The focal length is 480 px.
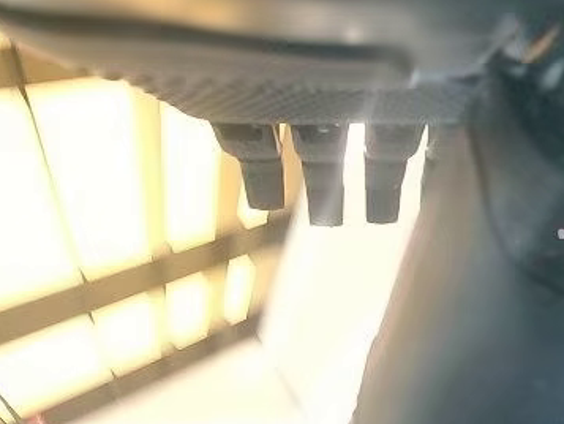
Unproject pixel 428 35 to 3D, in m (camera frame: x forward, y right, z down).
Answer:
(0.047, 0.014, -0.017)

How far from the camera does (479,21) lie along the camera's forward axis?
0.148 ft

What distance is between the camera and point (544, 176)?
42 mm

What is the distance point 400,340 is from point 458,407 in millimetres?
10

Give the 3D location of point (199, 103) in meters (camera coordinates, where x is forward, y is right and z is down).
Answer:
(0.073, -0.011, -0.015)

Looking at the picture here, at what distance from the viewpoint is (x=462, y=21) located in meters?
0.045

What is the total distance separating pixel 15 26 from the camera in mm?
55

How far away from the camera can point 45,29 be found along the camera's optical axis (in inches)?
2.13

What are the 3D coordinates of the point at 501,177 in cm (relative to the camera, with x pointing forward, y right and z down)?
(4.5, 2.2, -0.4)

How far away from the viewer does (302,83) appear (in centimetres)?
6.0

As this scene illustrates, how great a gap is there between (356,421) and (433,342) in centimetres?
2.4

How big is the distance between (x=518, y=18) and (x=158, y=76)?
0.132ft

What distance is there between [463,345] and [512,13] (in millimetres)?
34

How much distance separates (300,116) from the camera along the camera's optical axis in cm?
7.8

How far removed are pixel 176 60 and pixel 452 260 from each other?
3.7cm

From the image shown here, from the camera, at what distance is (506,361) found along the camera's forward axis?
47 mm

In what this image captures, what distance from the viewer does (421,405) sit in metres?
0.054
